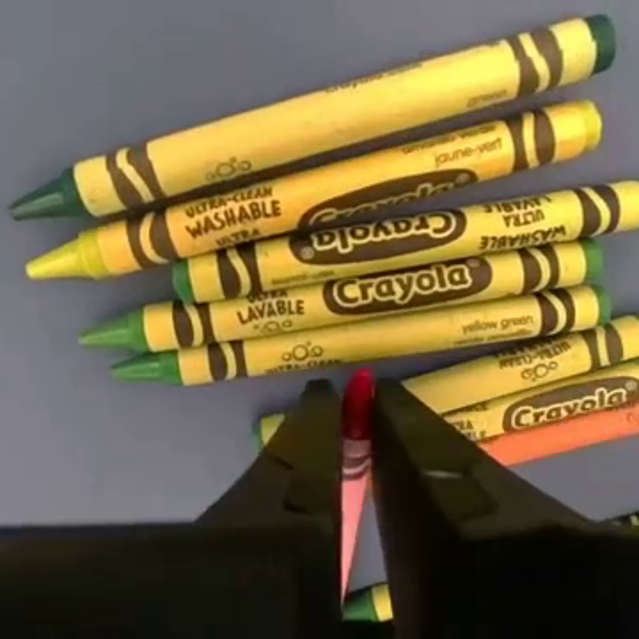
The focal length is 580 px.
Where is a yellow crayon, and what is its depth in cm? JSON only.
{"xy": [323, 196], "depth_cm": 9.3}
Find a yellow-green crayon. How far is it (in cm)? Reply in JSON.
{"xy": [173, 325], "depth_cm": 10.3}
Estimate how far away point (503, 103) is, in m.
0.094
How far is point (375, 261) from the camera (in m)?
0.100
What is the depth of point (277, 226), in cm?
9.5
